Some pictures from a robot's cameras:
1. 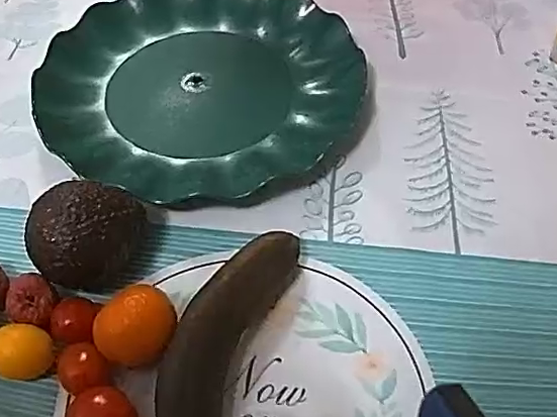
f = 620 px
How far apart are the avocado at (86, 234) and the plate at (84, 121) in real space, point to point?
Straight line: 0.132 m.
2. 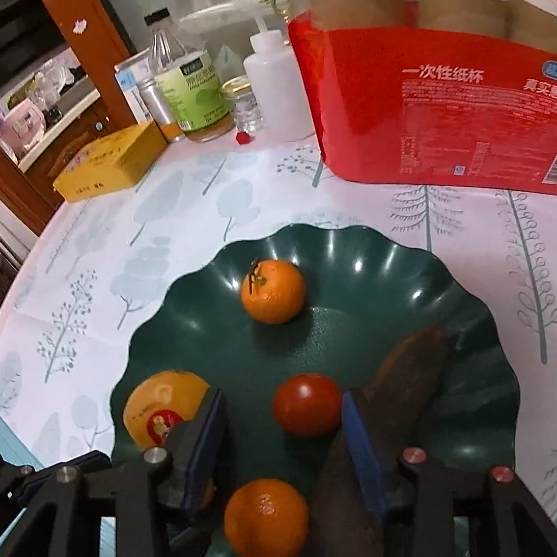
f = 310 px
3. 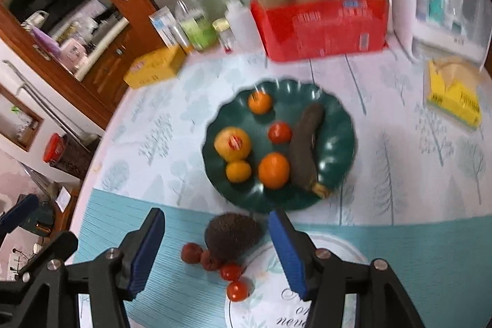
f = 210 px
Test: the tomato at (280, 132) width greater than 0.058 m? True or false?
false
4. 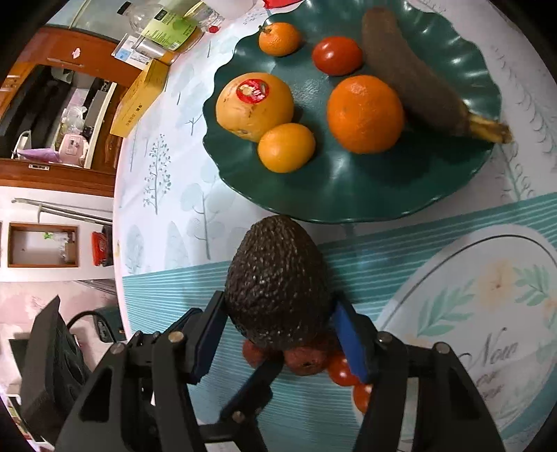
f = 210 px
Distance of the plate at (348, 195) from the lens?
0.112 m, roughly.
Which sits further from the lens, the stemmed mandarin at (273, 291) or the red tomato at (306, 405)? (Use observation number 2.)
The stemmed mandarin sits farther back.
